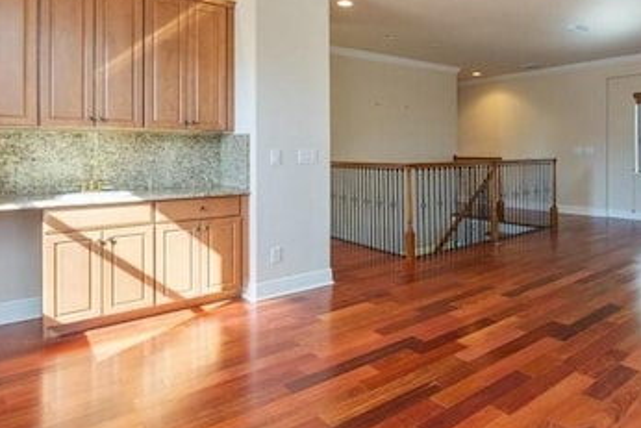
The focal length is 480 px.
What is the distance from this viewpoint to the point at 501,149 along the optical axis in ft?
29.9

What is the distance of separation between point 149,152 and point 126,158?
167 millimetres

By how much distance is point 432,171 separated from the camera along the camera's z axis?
6.02m

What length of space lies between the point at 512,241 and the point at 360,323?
3316 millimetres

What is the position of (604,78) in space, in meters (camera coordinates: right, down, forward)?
(4.77, -2.26, 7.04)

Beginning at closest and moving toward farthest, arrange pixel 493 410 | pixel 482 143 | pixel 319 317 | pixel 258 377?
1. pixel 493 410
2. pixel 258 377
3. pixel 319 317
4. pixel 482 143

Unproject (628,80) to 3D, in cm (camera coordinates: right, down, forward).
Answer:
(500, -215, 671)

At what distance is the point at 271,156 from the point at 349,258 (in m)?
1.91

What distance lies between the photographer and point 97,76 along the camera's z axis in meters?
3.81

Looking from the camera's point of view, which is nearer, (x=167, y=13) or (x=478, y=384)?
(x=478, y=384)

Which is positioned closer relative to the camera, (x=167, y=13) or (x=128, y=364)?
(x=128, y=364)

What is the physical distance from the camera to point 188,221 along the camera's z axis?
3936mm

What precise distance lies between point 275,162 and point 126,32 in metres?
1.44

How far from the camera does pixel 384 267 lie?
500 cm

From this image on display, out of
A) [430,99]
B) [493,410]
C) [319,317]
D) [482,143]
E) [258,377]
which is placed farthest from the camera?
[482,143]

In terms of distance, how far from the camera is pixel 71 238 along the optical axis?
11.7 ft

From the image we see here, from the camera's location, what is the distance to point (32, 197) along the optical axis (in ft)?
12.6

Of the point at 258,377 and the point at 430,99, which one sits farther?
the point at 430,99

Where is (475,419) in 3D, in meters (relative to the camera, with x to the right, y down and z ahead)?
(0.71, 0.92, 2.16)

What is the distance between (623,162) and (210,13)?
6555mm

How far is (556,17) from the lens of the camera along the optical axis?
189 inches

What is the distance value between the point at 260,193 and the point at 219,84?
100 centimetres

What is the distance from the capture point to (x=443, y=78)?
8214mm
